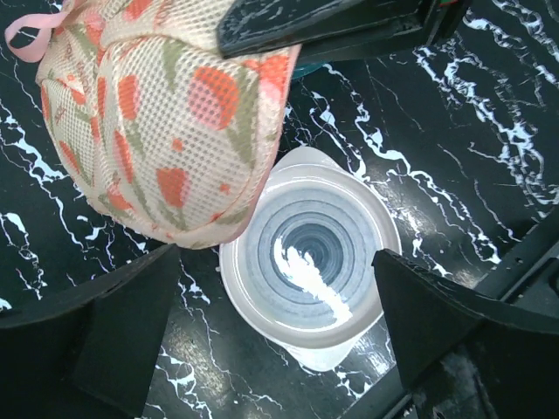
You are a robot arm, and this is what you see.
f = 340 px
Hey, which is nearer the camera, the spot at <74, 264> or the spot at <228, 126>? the spot at <228, 126>
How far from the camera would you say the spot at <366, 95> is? approx. 15.9 inches
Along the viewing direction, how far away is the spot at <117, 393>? approx. 3.8 inches
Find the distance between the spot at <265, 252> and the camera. approx. 13.9 inches
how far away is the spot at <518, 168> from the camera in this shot approx. 16.1 inches
